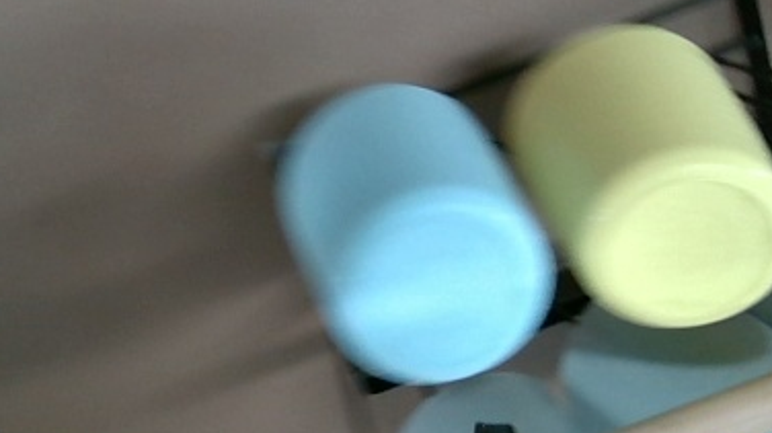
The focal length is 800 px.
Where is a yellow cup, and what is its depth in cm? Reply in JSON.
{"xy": [653, 173], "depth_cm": 20.4}
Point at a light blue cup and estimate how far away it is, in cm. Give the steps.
Pixel: (413, 234)
Edge pixels: (309, 285), (514, 182)
Size in the image = sqrt((514 - 309)**2 + (285 - 182)**2) = 229 px
Real size ~ 7.0 cm
Distance from the camera = focal length * real size / size in the image = 800 * 7.0 / 229 = 24.5 cm
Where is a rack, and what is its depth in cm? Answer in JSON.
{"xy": [748, 40], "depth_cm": 36.9}
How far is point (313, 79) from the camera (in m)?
0.355
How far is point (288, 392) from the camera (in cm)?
39.7
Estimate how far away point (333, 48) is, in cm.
35.2
